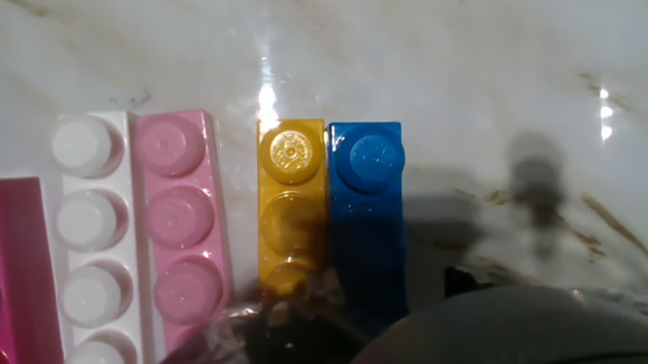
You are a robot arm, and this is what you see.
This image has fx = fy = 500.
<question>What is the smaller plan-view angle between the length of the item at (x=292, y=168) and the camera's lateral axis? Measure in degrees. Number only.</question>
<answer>90</answer>
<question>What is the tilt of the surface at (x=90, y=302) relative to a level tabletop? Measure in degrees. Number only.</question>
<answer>4</answer>
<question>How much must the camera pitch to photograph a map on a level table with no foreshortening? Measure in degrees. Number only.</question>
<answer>5</answer>
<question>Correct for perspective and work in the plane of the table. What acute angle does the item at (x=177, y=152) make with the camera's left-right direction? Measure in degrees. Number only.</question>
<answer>82</answer>
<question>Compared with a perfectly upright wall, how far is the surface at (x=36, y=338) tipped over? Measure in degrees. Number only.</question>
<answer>4</answer>
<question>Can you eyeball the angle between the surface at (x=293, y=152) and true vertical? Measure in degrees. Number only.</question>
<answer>88</answer>
